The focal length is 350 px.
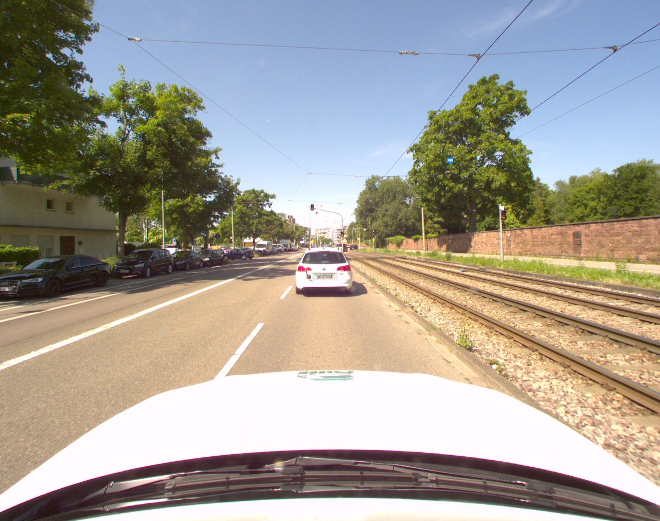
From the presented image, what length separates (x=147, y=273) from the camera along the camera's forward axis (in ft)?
62.7

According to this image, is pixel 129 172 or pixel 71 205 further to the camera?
pixel 71 205

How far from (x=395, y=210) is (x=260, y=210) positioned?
3188 cm

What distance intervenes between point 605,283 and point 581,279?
3.15 ft

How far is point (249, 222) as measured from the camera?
172 ft

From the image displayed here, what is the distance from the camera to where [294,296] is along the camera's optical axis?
10.2m

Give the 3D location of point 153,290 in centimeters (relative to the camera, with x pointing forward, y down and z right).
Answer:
(1289, 108, -665)

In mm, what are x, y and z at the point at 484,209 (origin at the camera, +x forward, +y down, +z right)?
(35230, -5176, 15631)

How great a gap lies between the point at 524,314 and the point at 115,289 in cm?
1422

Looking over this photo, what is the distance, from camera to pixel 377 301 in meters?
9.09

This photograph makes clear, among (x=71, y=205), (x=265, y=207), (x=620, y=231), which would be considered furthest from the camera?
(x=265, y=207)

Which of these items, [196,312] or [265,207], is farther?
[265,207]

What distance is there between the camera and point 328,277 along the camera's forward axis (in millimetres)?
9571

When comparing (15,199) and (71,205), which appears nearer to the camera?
(15,199)

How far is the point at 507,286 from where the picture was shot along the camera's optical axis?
11.7 m

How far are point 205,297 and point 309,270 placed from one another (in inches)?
130

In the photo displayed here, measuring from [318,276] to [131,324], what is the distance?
4.62m

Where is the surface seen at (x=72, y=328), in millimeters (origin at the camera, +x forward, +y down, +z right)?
(6446, 1261, -4864)

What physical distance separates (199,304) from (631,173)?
299 feet

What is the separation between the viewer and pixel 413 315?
23.2ft

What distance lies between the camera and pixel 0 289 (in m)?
11.2

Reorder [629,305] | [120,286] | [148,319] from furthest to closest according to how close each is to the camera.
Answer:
[120,286], [629,305], [148,319]

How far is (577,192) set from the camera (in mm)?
79150
